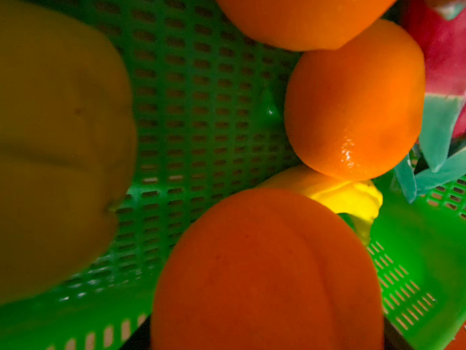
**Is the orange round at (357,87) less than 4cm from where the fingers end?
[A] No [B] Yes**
[A]

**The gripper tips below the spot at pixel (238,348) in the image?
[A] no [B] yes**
[A]

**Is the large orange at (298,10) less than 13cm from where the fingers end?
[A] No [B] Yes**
[B]

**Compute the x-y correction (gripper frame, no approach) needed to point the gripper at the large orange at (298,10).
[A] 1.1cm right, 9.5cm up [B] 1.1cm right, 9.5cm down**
[A]

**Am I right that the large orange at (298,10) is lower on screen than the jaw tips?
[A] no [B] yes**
[A]

